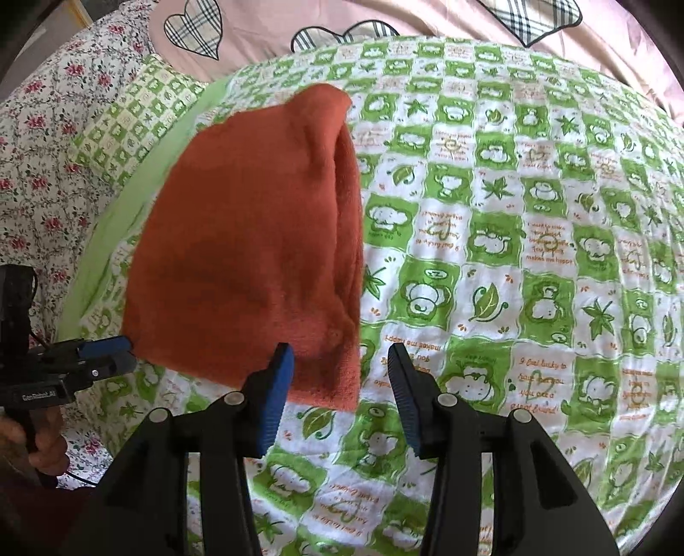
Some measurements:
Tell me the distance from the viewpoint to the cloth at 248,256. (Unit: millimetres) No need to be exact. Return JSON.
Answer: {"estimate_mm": 159}
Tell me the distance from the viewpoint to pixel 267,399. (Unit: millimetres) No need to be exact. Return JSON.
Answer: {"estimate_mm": 80}
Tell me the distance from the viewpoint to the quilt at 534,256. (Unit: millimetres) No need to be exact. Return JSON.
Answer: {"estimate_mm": 138}
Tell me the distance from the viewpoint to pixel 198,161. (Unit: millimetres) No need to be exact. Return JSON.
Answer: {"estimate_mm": 237}
